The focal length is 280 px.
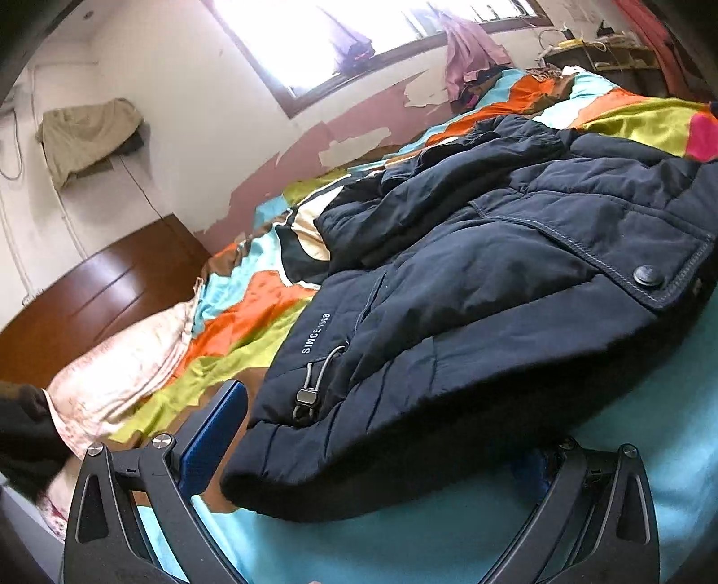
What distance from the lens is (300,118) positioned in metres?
1.132

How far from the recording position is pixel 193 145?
3.790 feet

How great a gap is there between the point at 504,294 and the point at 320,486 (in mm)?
104

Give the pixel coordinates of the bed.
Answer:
(404, 539)

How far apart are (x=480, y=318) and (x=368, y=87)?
56.22 inches

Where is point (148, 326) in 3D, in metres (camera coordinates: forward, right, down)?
(0.584, -0.574, 0.061)

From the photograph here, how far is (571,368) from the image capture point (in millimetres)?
65

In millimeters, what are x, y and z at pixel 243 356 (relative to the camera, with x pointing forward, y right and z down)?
(378, -173, 77)

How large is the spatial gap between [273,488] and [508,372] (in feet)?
0.334

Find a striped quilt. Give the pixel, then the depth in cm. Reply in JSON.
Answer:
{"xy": [251, 305], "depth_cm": 51.9}

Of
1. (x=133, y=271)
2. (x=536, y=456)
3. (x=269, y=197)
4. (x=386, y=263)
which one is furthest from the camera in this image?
(x=269, y=197)

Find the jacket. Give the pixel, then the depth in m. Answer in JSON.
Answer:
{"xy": [471, 279], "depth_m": 0.111}

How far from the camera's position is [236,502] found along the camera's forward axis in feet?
0.332

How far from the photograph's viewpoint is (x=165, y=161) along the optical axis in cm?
117.8

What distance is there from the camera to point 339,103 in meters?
1.096

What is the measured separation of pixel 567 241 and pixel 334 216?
16.97 inches

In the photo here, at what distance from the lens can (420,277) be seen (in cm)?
13.6

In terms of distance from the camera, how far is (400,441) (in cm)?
8.2

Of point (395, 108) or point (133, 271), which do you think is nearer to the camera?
point (133, 271)

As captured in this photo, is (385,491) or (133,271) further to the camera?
(133,271)

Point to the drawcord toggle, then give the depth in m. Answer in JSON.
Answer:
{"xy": [305, 397], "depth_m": 0.128}
